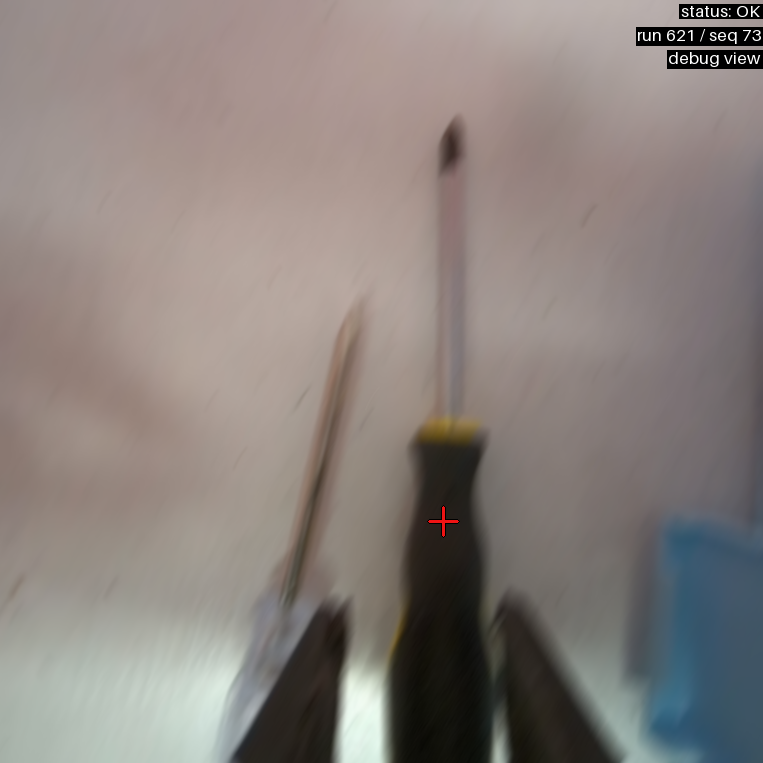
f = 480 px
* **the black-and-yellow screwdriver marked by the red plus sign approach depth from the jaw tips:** 0.8 in
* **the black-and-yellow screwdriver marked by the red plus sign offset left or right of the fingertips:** right 0.3 in
